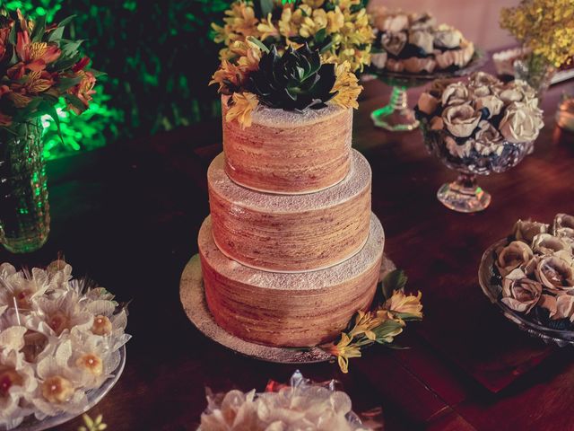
Question: How wide must the gripper open to fit around the glass pedestal stand at (464,195)?
Answer: ~0.09 m

Question: Let's figure out how wide the three-tier naked cake at (290,220) is.
Answer: ~0.22 m

Question: What depth would a depth sensor at the camera report for the glass pedestal bowl at (406,81)?
Answer: ~1.70 m

Question: Sanity check: how long is the glass pedestal bowl at (406,81) really?
Answer: ~0.25 m

Question: What is the depth value of the three-tier naked cake at (290,220)?
Answer: ~1.13 m

Question: What's the length of the vector from the glass pedestal bowl at (406,81) to the flower topper at (282,81)?
Answer: ~0.64 m

